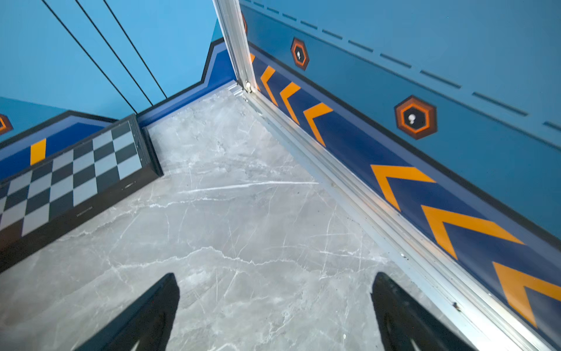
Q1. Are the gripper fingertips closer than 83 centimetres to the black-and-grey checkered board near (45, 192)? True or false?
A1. True

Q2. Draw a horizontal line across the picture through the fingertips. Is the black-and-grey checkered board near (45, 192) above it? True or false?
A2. True

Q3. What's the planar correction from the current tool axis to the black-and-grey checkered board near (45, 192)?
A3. Left 38.1 centimetres and down 8.5 centimetres

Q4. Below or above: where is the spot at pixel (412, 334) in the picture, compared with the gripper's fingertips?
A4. Below

